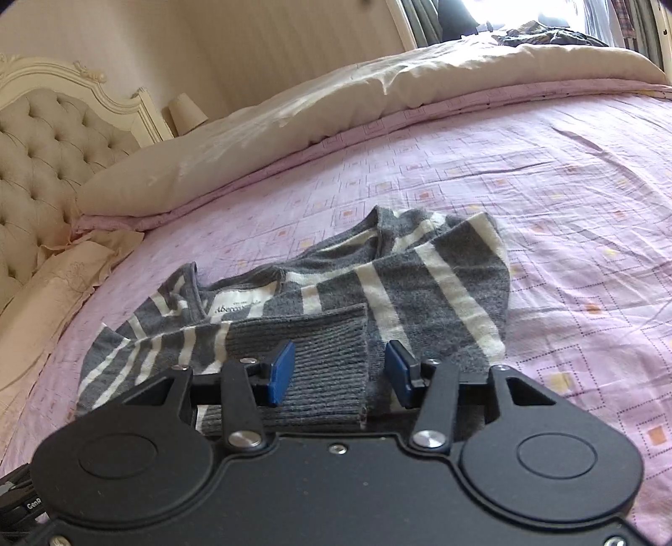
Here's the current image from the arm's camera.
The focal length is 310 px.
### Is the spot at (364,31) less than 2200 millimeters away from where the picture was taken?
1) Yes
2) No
1)

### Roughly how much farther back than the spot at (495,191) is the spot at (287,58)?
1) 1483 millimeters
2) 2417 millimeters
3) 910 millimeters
1)

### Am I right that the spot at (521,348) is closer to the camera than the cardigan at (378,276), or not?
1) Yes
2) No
1)

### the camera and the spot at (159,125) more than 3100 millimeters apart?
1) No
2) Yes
1)

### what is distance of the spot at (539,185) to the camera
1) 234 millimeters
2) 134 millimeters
1)

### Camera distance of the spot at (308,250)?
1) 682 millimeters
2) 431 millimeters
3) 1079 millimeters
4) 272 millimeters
4)

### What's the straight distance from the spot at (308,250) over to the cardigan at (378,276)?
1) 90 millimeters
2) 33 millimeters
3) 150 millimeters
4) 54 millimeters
1)

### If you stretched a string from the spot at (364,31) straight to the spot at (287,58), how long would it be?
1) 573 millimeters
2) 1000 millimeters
1)

